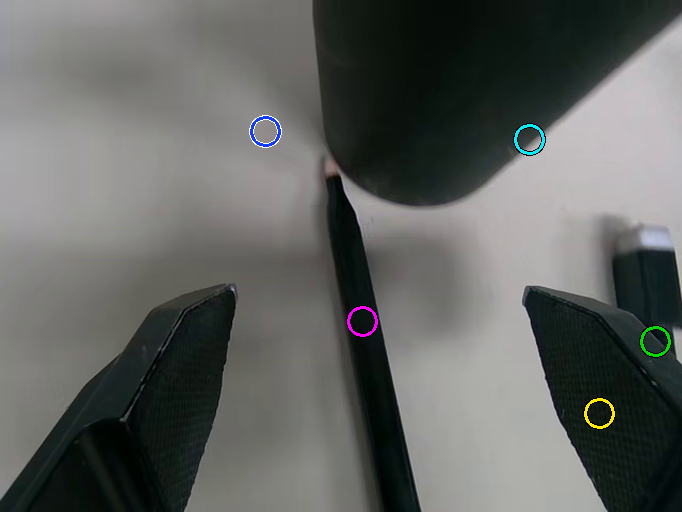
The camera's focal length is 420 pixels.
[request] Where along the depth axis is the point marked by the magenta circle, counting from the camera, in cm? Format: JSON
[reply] {"answer_cm": 11.9}
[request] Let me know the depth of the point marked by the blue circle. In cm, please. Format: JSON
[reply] {"answer_cm": 13.3}
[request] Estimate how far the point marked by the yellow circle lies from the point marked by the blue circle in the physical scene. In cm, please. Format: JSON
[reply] {"answer_cm": 11.4}
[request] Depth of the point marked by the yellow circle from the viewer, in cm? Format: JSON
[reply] {"answer_cm": 7.2}
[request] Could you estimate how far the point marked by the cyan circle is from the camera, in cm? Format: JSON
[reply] {"answer_cm": 11.1}
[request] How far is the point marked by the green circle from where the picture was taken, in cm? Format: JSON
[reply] {"answer_cm": 6.7}
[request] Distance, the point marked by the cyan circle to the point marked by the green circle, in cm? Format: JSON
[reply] {"answer_cm": 6.3}
